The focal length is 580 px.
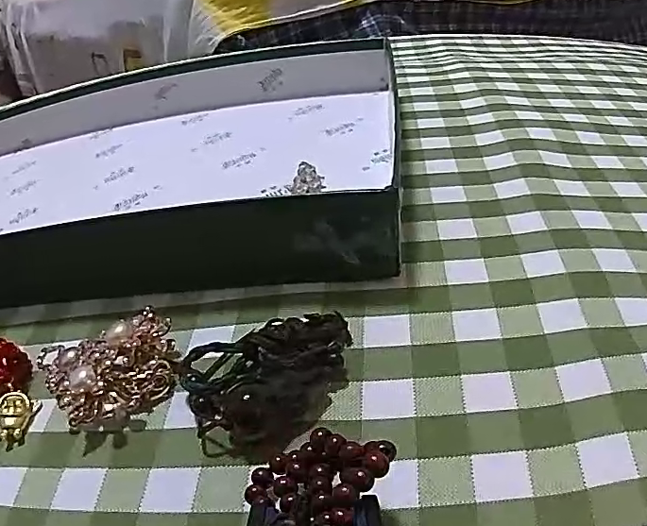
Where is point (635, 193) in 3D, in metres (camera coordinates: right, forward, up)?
(0.144, 0.243, 0.038)

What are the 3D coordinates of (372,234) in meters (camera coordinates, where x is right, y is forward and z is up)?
(0.016, 0.195, 0.010)

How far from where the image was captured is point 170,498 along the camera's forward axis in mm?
141

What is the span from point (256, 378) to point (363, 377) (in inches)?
1.25

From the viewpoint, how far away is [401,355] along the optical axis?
17.5 centimetres

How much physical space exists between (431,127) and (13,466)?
26.7cm

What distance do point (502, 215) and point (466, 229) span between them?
0.019 m

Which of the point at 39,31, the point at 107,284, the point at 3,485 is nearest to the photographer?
the point at 3,485

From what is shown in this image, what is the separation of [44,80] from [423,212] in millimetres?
1582

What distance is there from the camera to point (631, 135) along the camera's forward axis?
297 mm

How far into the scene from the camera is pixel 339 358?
166mm

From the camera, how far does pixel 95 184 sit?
0.316m

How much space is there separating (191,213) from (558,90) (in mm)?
283

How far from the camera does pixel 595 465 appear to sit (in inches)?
5.18

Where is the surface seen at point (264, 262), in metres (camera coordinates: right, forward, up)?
(-0.021, 0.205, 0.000)

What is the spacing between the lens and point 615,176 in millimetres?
258

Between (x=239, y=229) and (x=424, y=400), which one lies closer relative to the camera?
(x=424, y=400)

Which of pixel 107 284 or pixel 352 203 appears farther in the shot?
pixel 107 284

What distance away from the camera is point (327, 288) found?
20.7 centimetres

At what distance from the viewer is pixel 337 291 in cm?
20.4

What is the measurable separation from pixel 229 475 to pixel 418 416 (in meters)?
0.054

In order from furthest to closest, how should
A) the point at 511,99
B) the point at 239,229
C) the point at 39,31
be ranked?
the point at 39,31 → the point at 511,99 → the point at 239,229

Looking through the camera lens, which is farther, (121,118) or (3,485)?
(121,118)
